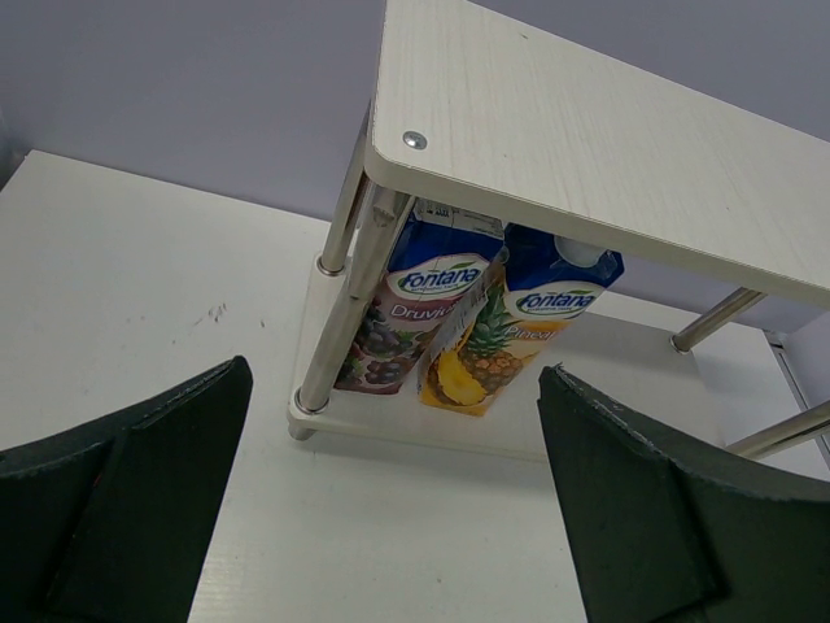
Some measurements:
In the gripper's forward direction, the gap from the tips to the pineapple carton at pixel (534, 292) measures 15 centimeters.
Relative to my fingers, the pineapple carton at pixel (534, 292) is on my right.
